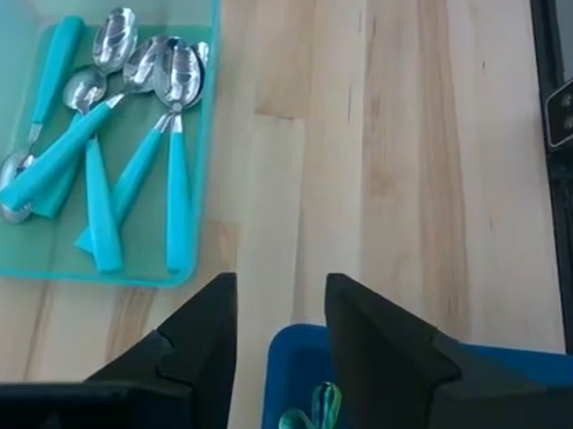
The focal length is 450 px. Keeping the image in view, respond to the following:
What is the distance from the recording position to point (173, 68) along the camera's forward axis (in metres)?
0.354

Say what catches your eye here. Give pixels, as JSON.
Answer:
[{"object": "blue bin", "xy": [528, 374]}]

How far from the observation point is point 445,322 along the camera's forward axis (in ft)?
1.062

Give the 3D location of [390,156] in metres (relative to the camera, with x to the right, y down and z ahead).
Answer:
(0.080, -0.045, 0.359)

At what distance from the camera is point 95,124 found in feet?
1.116

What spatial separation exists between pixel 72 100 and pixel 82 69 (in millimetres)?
36

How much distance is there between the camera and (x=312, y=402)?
0.304m

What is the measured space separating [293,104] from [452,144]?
12.9 centimetres

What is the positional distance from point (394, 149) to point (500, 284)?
12.5cm

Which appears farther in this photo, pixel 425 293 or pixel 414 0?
pixel 414 0

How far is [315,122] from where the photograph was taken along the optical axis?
0.367 meters

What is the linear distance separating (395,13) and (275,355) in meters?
0.308

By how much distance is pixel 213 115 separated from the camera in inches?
14.30

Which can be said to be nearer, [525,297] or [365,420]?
[365,420]

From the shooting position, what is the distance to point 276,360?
11.32 inches

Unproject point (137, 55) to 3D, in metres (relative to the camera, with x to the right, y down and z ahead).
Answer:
(-0.126, -0.134, 0.365)

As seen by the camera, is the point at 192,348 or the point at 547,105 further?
the point at 547,105

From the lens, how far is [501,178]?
14.05 inches
